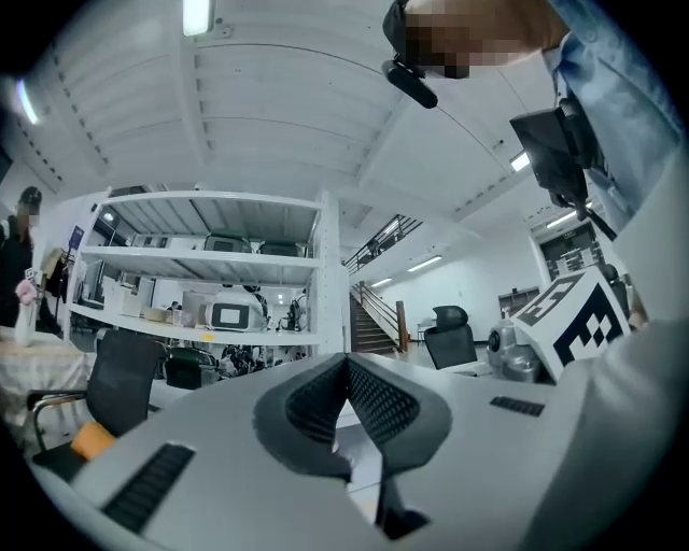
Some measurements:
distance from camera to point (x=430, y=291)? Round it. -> 167in.
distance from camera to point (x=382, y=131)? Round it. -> 51in.
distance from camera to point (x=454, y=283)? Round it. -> 141in.
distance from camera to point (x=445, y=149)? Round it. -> 55in.
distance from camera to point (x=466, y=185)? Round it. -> 74in.
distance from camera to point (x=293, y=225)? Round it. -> 50in.
